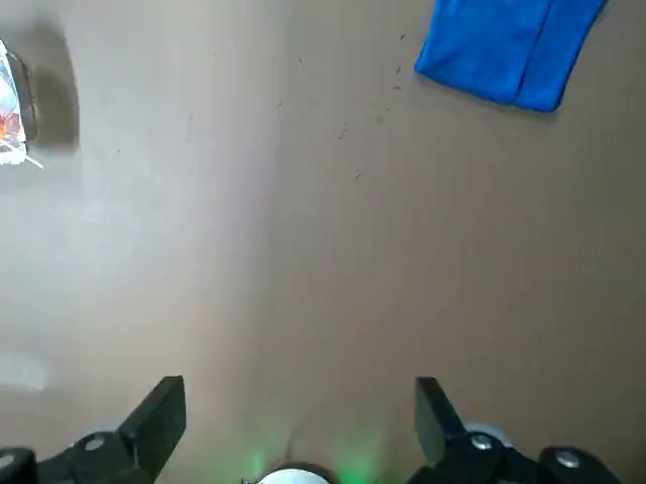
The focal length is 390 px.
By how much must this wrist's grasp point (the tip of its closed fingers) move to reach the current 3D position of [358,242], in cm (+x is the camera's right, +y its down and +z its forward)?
(5.5, -5.6, 37.4)

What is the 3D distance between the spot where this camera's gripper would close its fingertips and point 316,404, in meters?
0.51

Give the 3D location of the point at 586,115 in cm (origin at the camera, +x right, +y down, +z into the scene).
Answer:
(31.4, -15.4, 46.4)

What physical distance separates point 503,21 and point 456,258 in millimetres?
285

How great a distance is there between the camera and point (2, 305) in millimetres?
595

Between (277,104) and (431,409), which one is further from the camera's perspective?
(277,104)

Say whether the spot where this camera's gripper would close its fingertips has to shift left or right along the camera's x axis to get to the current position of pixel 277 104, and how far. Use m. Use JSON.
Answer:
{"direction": "left", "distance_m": 0.050}

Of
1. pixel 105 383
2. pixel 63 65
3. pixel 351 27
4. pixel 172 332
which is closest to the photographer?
pixel 351 27

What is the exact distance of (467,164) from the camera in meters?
0.49

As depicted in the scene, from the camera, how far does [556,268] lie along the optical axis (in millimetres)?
526

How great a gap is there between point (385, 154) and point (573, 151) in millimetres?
232

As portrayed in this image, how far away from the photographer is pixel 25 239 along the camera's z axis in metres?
0.56

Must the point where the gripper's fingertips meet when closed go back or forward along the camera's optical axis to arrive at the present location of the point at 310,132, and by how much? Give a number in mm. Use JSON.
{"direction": "forward", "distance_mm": 333}

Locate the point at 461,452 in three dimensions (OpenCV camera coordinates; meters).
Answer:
(0.033, 0.050, 0.092)

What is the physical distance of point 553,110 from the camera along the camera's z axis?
45.8 cm

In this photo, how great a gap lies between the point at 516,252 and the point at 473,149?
152 millimetres

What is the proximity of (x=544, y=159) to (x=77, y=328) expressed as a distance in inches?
27.85

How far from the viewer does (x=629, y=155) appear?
1.559 ft

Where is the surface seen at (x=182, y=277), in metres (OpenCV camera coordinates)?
(-0.205, 0.049, 0.563)

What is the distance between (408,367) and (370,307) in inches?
4.60

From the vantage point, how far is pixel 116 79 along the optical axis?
482 millimetres

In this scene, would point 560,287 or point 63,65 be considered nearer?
point 63,65

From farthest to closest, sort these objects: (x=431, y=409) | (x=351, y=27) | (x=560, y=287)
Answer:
(x=560, y=287) > (x=351, y=27) > (x=431, y=409)

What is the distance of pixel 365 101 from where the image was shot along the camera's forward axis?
0.47 m

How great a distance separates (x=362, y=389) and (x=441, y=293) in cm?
19.7

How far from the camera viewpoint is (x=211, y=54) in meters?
0.47

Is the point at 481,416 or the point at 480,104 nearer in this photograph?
the point at 480,104
